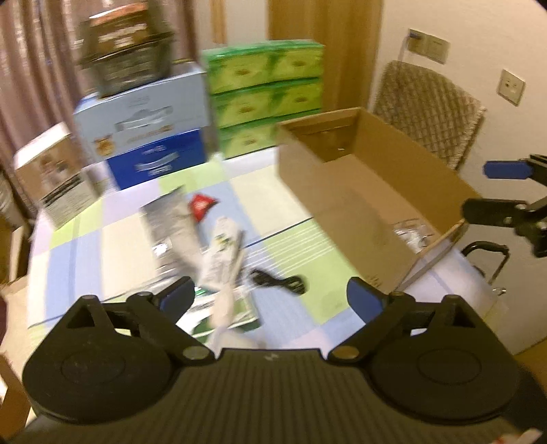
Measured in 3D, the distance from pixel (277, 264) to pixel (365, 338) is 34 cm.
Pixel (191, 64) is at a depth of 48 cm.
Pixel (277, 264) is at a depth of 40 cm.
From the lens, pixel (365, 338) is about 7 cm away.
